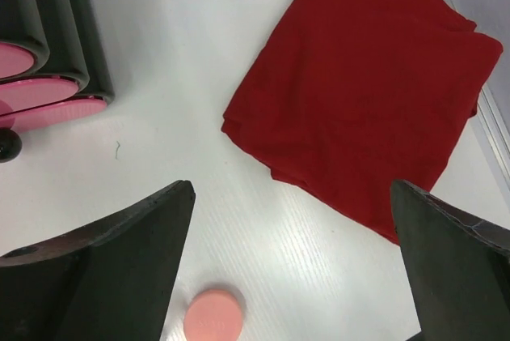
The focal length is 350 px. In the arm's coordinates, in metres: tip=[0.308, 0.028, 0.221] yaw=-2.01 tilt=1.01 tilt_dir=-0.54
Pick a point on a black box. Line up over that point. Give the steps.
Black box: at (16, 25)
Spot straight below the gripper: (259, 188)
Error right in the image ≈ -0.137 m
Error up in the image ≈ 0.084 m
Image right, in the arm's axes = (cos(yaw), sin(yaw)) = (cos(-2.01), sin(-2.01)) = (-0.425, -0.905)
Image up, in the arm's axes = (-sin(yaw), cos(yaw)) = (0.905, -0.425)
Move = error right × image right + error up × image up = -0.137 × (-0.425, -0.905) + 0.084 × (0.905, -0.425) = (0.134, 0.088) m
Target = tip + move = (0.308, 0.028) + (0.134, 0.088) = (0.442, 0.116) m
Distance to move = √(0.134² + 0.088²) = 0.160 m
Lined up before moving (within 0.02 m)? 0.160 ≥ 0.02, so no
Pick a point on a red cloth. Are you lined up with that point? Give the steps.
Red cloth: at (364, 90)
Spot straight below the gripper: (259, 188)
Error right in the image ≈ 0.104 m
Error up in the image ≈ 0.100 m
Image right, in the arm's axes = (cos(yaw), sin(yaw)) = (cos(-2.01), sin(-2.01)) = (-0.425, -0.905)
Image up, in the arm's axes = (-sin(yaw), cos(yaw)) = (0.905, -0.425)
Move = error right × image right + error up × image up = 0.104 × (-0.425, -0.905) + 0.100 × (0.905, -0.425) = (0.046, -0.137) m
Target = tip + move = (0.308, 0.028) + (0.046, -0.137) = (0.354, -0.109) m
Distance to move = √(0.046² + (-0.137)²) = 0.145 m
Lined up (within 0.02 m)? 0.145 ≥ 0.02, so no
